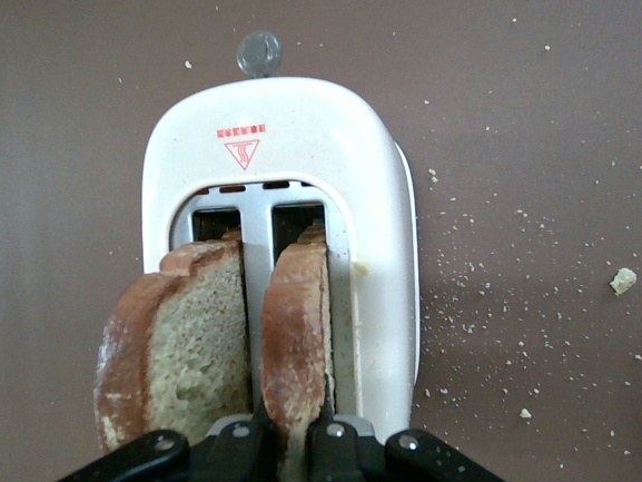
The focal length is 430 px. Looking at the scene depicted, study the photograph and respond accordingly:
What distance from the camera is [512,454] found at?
33.4 cm

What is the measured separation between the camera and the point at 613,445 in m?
0.317

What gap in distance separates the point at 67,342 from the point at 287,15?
0.372 metres

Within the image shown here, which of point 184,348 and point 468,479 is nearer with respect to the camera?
point 468,479

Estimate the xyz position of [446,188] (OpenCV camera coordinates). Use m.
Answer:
(0.098, -0.041, 0.334)

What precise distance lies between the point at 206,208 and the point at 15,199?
1.111ft

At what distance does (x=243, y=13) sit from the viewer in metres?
0.364

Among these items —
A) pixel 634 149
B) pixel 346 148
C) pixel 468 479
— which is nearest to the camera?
pixel 468 479

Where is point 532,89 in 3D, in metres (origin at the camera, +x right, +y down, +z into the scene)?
(0.157, -0.113, 0.316)

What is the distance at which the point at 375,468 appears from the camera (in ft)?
0.356

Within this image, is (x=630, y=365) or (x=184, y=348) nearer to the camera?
(x=184, y=348)

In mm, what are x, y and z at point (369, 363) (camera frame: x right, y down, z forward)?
(22, 54, 191)

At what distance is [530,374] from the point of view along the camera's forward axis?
32.7 cm

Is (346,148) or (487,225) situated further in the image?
(487,225)

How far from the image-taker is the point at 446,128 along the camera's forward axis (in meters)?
0.331

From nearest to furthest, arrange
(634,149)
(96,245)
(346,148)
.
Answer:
(346,148) → (634,149) → (96,245)

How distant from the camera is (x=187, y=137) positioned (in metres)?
0.203

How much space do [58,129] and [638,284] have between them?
51.5 centimetres

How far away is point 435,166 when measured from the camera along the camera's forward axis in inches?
13.18

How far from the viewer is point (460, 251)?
33.4 centimetres

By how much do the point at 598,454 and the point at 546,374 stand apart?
0.069 meters

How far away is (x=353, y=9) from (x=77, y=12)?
0.265 meters

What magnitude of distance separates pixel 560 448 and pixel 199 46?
440mm
